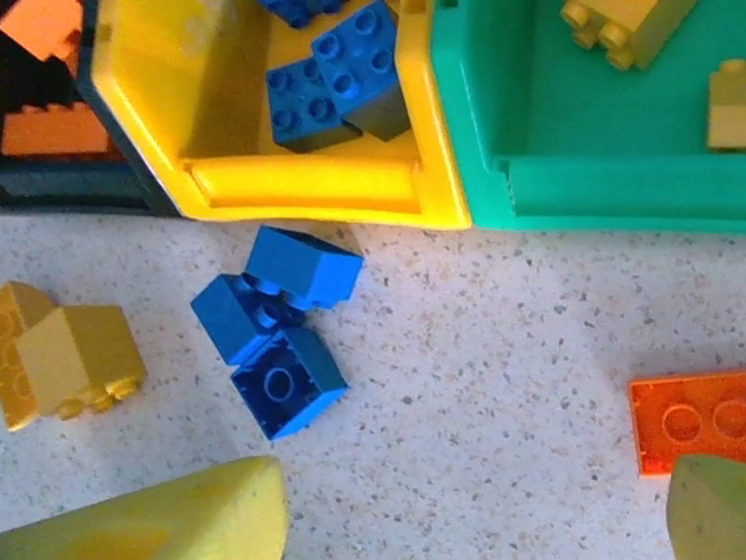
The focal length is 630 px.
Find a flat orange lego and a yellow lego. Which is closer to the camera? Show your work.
Flat orange lego: pixel (738, 418), depth: about 20.0 cm
Yellow lego: pixel (56, 356), depth: about 26.9 cm
Compare the depths: 20.0 < 26.9
Closer: flat orange lego
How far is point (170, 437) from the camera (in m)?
0.285
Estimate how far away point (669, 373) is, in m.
0.218
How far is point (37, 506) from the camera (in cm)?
30.5
